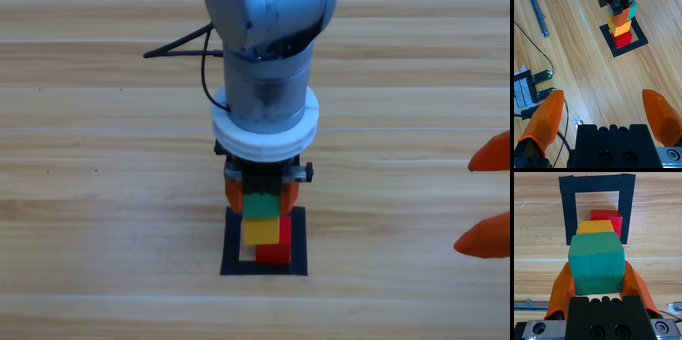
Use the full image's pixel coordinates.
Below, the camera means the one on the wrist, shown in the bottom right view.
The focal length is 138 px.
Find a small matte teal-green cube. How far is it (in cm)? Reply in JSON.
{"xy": [597, 262], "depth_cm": 10.5}
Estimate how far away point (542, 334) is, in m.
0.071
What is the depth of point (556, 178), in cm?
18.5
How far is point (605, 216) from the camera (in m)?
0.172
